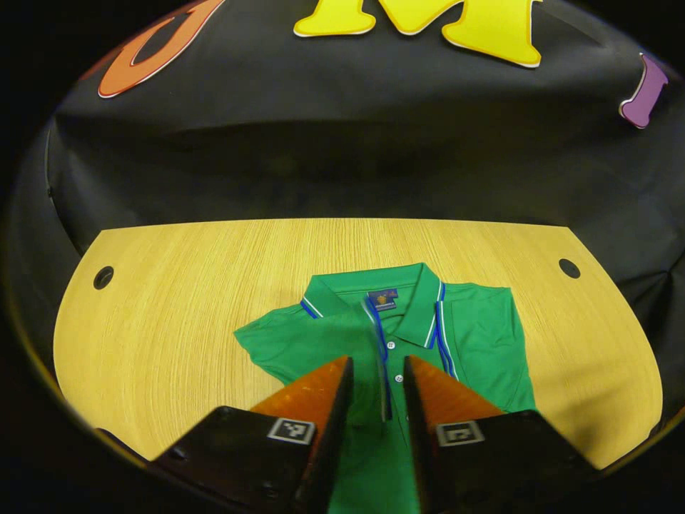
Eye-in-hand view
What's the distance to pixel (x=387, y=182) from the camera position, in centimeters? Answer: 30.9
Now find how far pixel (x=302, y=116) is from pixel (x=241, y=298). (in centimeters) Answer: 25.0
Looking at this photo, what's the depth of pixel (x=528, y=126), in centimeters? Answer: 19.7
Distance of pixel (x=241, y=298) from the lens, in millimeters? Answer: 239
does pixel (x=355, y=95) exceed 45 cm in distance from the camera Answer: No.
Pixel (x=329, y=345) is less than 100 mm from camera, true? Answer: No.
